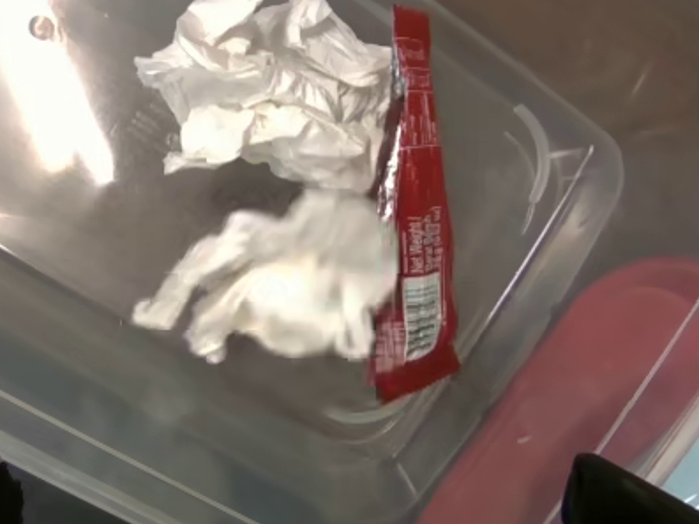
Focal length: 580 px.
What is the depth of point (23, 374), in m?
0.225
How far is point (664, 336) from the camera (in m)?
0.245
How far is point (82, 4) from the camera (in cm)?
21.1
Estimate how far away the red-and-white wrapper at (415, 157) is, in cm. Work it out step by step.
Real size ≈ 13.7 cm
Edge pixels: (415, 11), (415, 390)
Size in pixels = 390 - 11 = 379 px
Depth = focal length * real size / size in pixels = 580 * 13.7 / 379 = 21.0 cm
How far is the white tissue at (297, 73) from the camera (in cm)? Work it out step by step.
Real size ≈ 8.3 cm
Edge pixels: (136, 58), (389, 83)
Size in pixels = sqrt((389 - 136)^2 + (83 - 58)^2) = 254 px
Depth = focal length * real size / size in pixels = 580 * 8.3 / 254 = 19.0 cm
